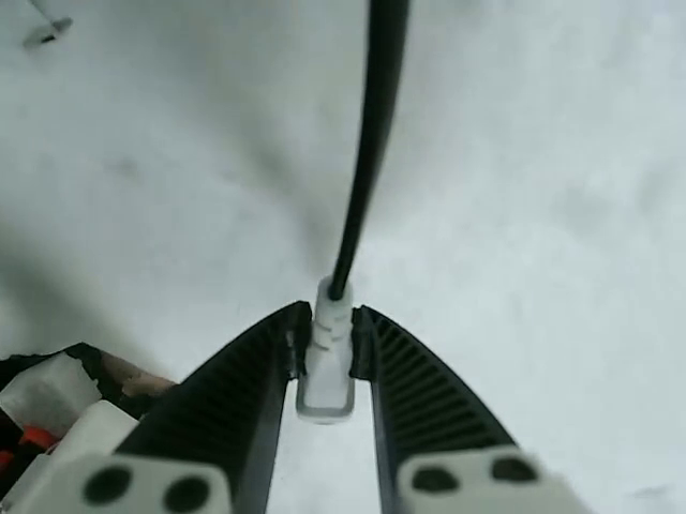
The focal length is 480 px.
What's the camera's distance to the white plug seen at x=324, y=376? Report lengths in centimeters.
~12.6 centimeters
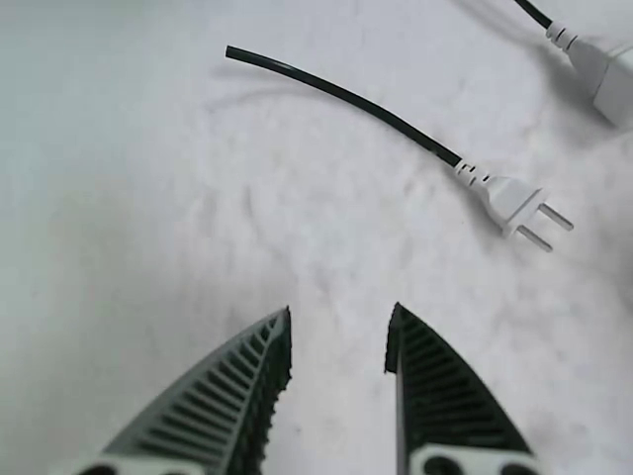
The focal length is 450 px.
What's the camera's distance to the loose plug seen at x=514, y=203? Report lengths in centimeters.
~18.5 centimeters
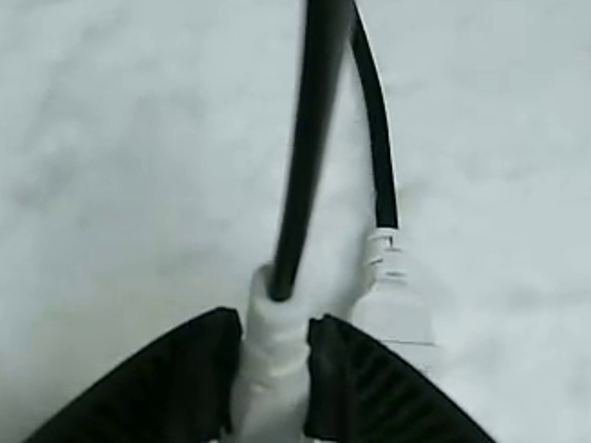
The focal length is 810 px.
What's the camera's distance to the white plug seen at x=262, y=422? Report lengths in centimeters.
~12.5 centimeters
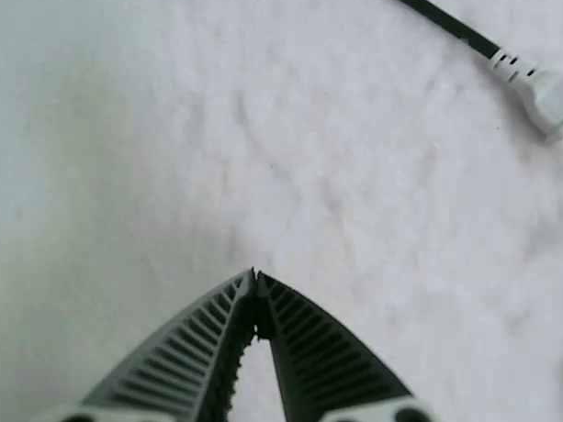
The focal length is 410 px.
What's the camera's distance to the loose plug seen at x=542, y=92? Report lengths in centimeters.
~14.2 centimeters
